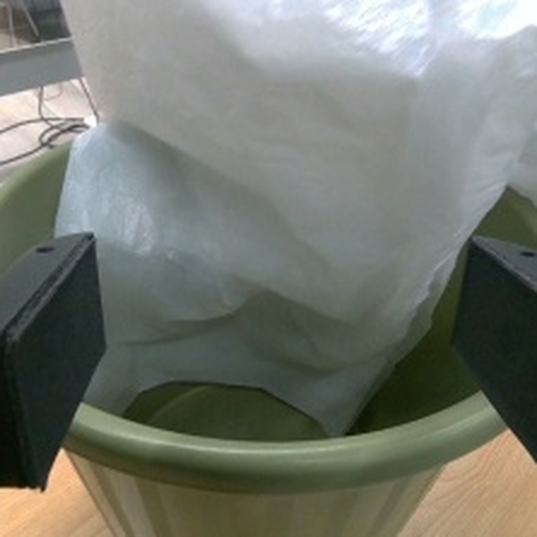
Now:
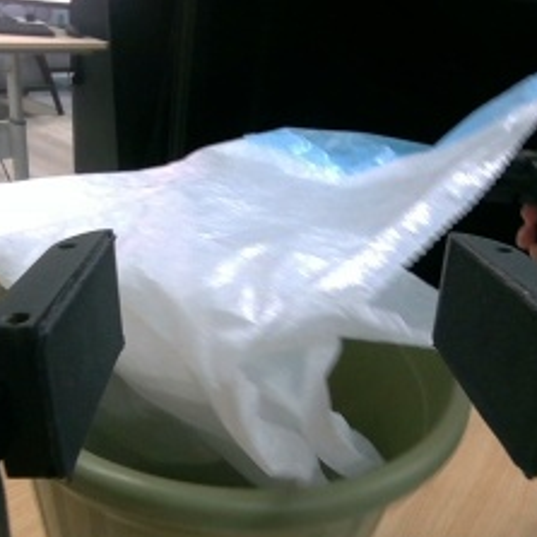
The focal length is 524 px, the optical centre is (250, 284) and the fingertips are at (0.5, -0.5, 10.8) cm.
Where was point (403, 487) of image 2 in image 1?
[461, 447]
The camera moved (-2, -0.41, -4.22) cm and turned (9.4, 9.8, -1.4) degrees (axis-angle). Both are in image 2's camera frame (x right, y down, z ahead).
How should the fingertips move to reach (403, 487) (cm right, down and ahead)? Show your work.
In image 1: (461, 447)
Lens distortion: small
With the camera's turn undone = (461, 447) rotated by (-9.4, -9.8, 1.4) degrees = (368, 540)
Shift in y = 540 - 487 = 53 px
Pixels from centre = 540 - 284 = 256 px
Depth = (focal length × move down - pixels from centre × move ahead) / shift = (524 × (-0.41) - 256 × (-4.22)) / 53 = (-214.84 - (-1080.32)) / 53 = 865.48 / 53 = 16.3 cm
Right of the camera = (x - centre x) × depth / focal length = (403 - 250) × 16.3 / 524 = 4.8 cm
Down from the camera = (y - centre y) × depth / focal length = (487 - 284) × 16.3 / 524 = 6.3 cm
Offset = (right, down, depth) - fingertips = (4.8, 6.3, 16.3) - (0.5, -0.5, 10.8) = (4.3, 6.8, 5.5) cm
Between the fingers? no
